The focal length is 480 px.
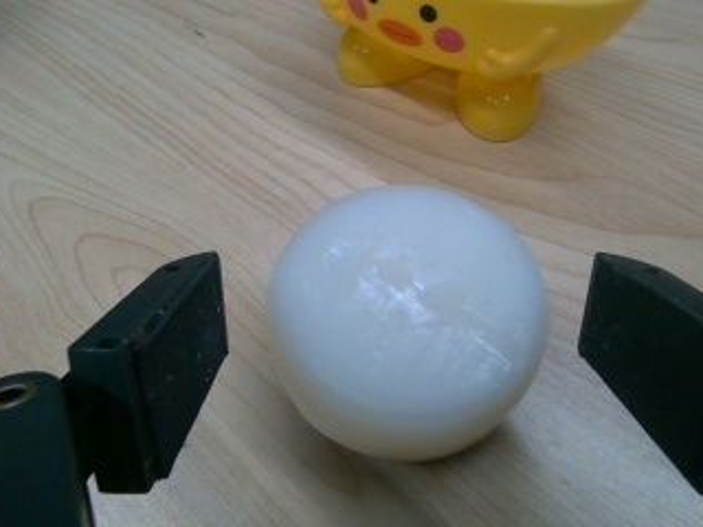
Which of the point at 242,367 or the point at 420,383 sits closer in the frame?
the point at 420,383

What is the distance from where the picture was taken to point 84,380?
0.064 meters

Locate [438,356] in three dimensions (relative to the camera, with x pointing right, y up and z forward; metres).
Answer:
(0.017, -0.019, 0.095)

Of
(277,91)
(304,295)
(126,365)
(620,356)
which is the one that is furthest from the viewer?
(277,91)

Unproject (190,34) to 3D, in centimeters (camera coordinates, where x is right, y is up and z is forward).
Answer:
(-7.8, 11.1, 23.2)

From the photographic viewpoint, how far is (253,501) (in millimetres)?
117

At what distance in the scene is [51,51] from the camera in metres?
0.233

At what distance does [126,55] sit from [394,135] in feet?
0.453

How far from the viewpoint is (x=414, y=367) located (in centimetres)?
9.4

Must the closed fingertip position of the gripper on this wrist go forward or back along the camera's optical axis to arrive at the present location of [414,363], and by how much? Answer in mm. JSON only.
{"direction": "back", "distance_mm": 18}

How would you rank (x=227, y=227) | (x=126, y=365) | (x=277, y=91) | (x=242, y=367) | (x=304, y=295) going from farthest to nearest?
(x=277, y=91) > (x=227, y=227) > (x=242, y=367) > (x=304, y=295) > (x=126, y=365)

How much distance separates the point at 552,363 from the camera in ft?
0.429

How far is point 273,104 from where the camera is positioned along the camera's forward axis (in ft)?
0.652

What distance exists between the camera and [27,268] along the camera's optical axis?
0.161 metres

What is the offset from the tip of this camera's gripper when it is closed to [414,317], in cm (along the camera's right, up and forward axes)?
(0.1, -0.5, -1.3)

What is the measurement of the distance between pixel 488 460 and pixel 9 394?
0.335 ft

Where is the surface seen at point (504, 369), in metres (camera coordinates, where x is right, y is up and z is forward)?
(0.030, -0.021, 0.094)

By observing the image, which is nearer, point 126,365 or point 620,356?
point 126,365

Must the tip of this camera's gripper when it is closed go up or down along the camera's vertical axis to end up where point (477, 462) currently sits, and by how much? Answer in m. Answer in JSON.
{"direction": "down", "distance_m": 0.043}

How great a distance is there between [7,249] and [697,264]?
0.744 ft

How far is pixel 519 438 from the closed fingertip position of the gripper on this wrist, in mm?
50

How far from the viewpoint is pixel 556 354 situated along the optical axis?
0.434 ft

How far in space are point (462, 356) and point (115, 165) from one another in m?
0.155

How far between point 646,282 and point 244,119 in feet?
0.526

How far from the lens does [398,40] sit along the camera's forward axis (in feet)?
0.522
